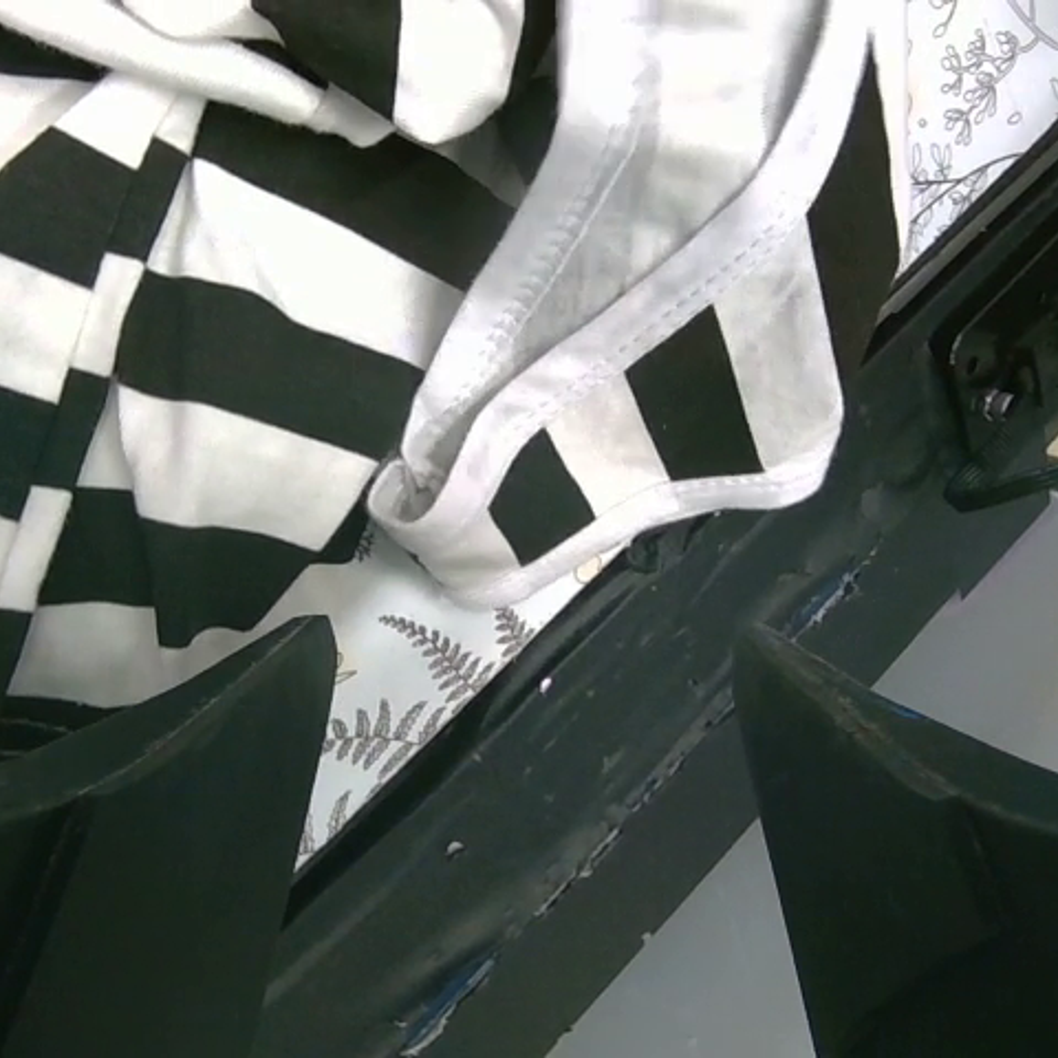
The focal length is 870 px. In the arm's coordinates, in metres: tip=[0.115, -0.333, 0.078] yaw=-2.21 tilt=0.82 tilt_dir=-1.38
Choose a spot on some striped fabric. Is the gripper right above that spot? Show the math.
Striped fabric: pixel (162, 314)
Spot straight below the gripper: (381, 552)
Gap right in the image ≈ -0.046 m
Gap up in the image ≈ 0.055 m
Image right, in the arm's axes = (cos(yaw), sin(yaw)) = (cos(-2.21), sin(-2.21)) = (-0.597, -0.803)
Image up, in the arm's axes = (-sin(yaw), cos(yaw)) = (0.803, -0.597)
Move = gap right × image right + gap up × image up = -0.046 × (-0.597, -0.803) + 0.055 × (0.803, -0.597) = (0.072, 0.004) m
Goal = tip + move = (0.115, -0.333) + (0.072, 0.004) = (0.187, -0.329) m
Length of the move = √(0.072² + 0.004²) = 0.072 m
Lined up (within 0.02 m)? 0.072 ≥ 0.02, so no
